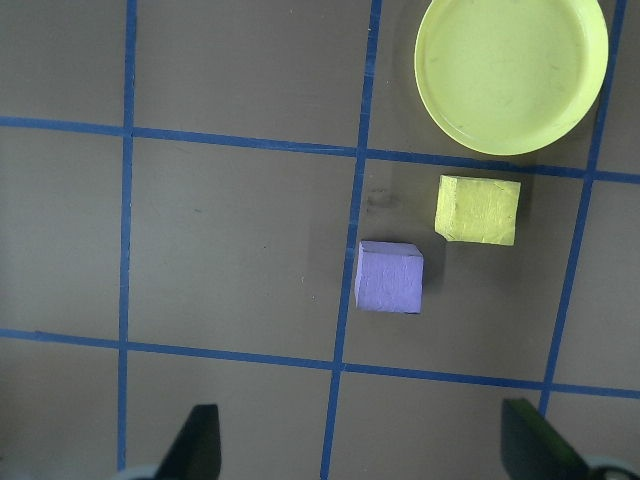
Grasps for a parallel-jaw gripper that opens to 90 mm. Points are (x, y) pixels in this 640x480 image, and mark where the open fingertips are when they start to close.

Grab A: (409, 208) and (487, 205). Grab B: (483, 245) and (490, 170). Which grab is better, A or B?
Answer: B

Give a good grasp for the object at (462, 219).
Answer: [[453, 167], [477, 247]]

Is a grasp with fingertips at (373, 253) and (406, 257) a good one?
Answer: No

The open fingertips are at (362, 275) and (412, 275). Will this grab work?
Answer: No

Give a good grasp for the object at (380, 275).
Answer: [[347, 271], [427, 277]]

